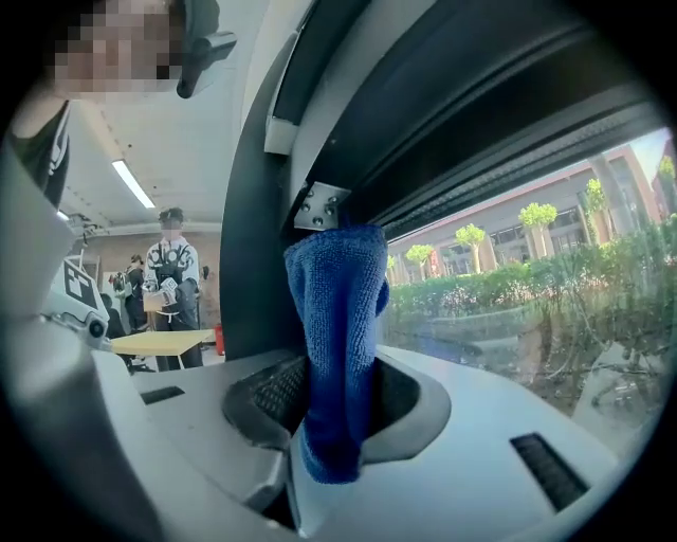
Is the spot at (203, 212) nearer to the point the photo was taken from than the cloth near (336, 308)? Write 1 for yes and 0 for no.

0

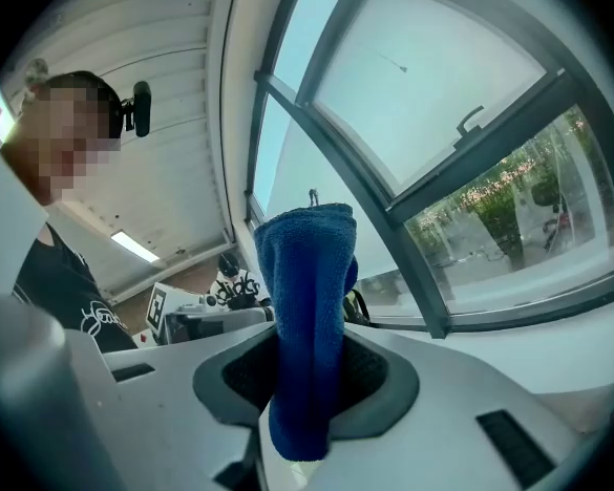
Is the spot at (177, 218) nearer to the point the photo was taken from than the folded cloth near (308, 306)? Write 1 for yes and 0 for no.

0

